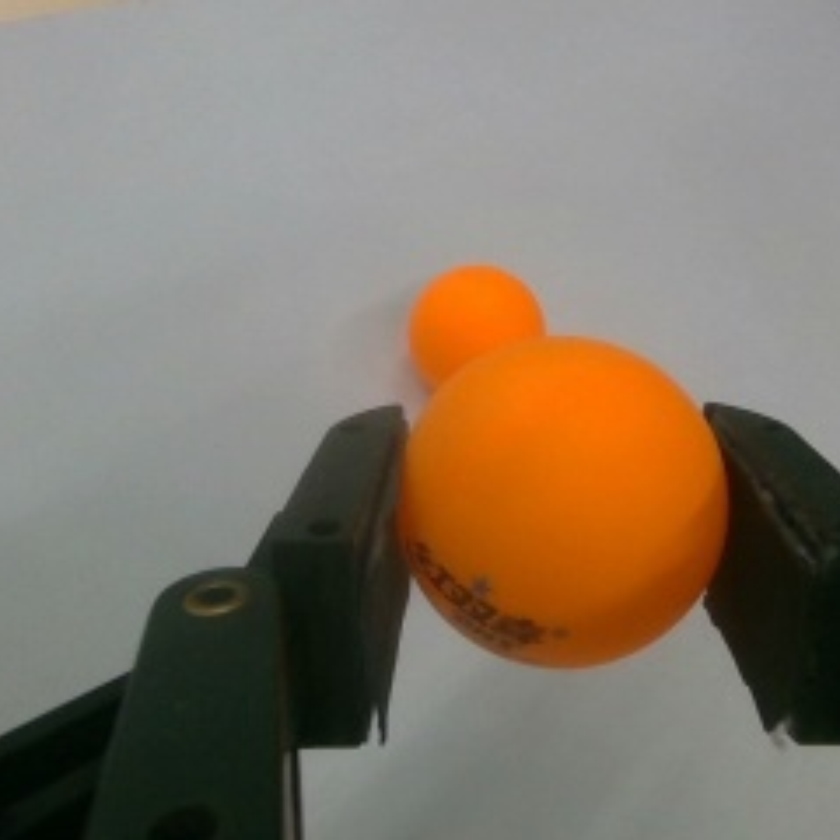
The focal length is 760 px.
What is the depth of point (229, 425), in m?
0.209
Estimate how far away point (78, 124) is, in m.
0.256
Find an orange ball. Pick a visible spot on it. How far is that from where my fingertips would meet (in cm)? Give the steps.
Where the fingertips would meet: at (544, 470), depth ~ 11.4 cm
Orange ball: at (565, 474), depth ~ 6.7 cm
Forward = object depth - fingertip depth = 6.7 - 11.4 = -4.7 cm
Right of the fingertips ~ -0.2 cm
Down from the fingertips ~ -0.3 cm
Distance = sqrt(forward**2 + right**2 + down**2) = sqrt((-4.7)**2 + (-0.2)**2 + (-0.3)**2) = 4.7 cm
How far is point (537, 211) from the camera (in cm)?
29.0
